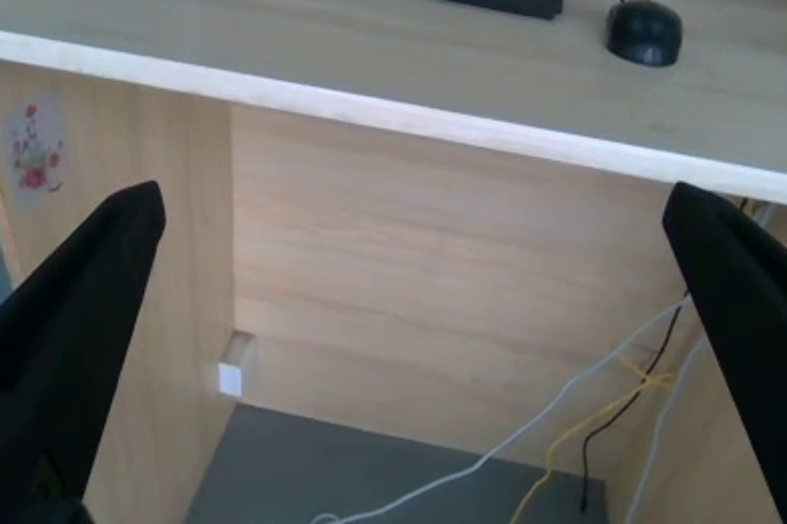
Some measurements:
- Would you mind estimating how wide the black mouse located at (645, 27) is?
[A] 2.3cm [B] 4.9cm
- [B] 4.9cm
